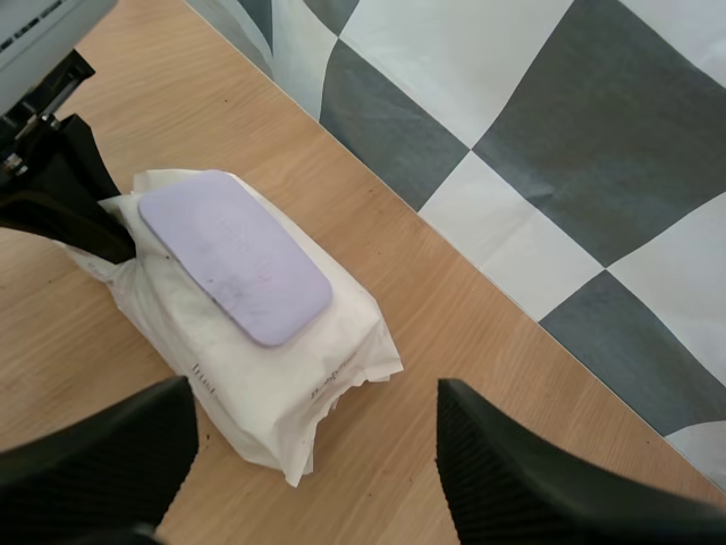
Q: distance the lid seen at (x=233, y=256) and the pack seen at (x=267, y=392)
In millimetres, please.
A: around 80 mm
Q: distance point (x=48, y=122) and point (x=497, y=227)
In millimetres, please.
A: around 336 mm
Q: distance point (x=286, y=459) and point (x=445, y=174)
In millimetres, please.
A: around 282 mm
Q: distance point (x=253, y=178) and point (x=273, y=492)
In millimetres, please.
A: around 248 mm
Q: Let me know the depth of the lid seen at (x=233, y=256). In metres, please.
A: around 0.254 m
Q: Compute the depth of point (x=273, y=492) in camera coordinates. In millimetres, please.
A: around 272 mm
